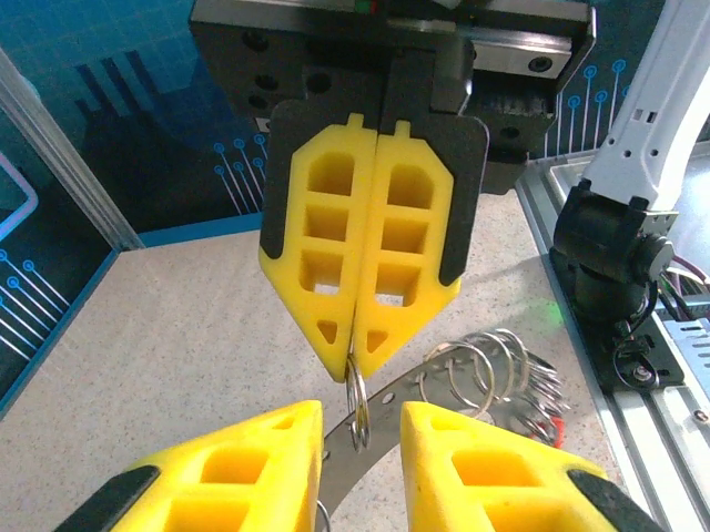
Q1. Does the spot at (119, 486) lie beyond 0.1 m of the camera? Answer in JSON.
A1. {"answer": false}

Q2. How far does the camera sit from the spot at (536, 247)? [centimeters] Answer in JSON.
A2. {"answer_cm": 54.9}

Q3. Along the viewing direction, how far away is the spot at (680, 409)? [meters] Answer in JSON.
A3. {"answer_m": 0.368}

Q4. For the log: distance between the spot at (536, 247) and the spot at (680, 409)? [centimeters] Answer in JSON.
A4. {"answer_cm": 23.8}

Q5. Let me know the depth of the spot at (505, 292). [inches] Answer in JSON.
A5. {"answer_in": 20.1}

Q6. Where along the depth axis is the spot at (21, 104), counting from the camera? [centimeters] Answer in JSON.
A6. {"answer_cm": 65.9}

